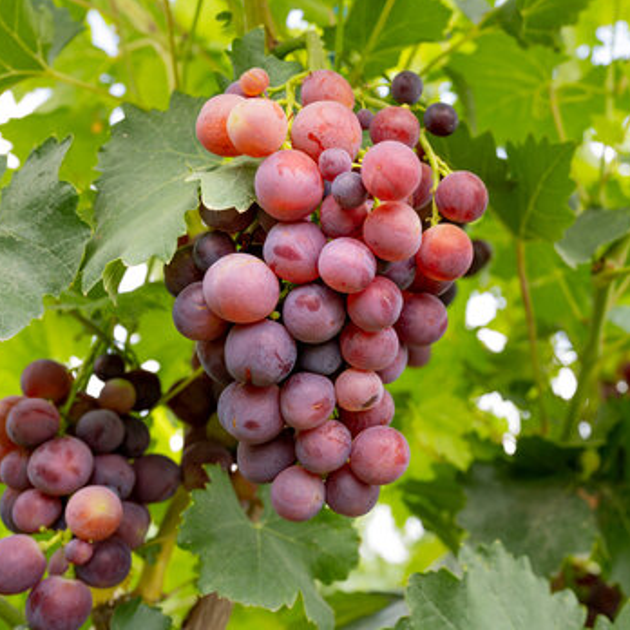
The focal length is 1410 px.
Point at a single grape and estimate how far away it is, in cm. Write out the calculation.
Position in the image: (241, 288)
Edge pixels: (203, 279), (277, 297)
Apparent span = sqrt((277 - 203)^2 + (297 - 279)^2) = 76 px
Real span ≈ 2.3 cm
Distance = focal length * real span / apparent span = 1410 * 2.3 / 76 = 42.7 cm
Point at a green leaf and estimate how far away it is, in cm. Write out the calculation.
Position in the image: (145, 185)
Edge pixels: (87, 290), (183, 95)
Apparent span = sqrt((183 - 87)^2 + (290 - 95)^2) = 217 px
Real span ≈ 7.5 cm
Distance = focal length * real span / apparent span = 1410 * 7.5 / 217 = 48.7 cm
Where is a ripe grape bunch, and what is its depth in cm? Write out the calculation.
Position in the image: (324, 279)
Edge pixels: (299, 518), (343, 80)
Apparent span = sqrt((343 - 299)^2 + (518 - 80)^2) = 440 px
Real span ≈ 14.1 cm
Distance = focal length * real span / apparent span = 1410 * 14.1 / 440 = 45.2 cm
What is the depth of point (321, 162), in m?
0.45
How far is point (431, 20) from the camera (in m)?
0.58
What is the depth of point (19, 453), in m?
0.53
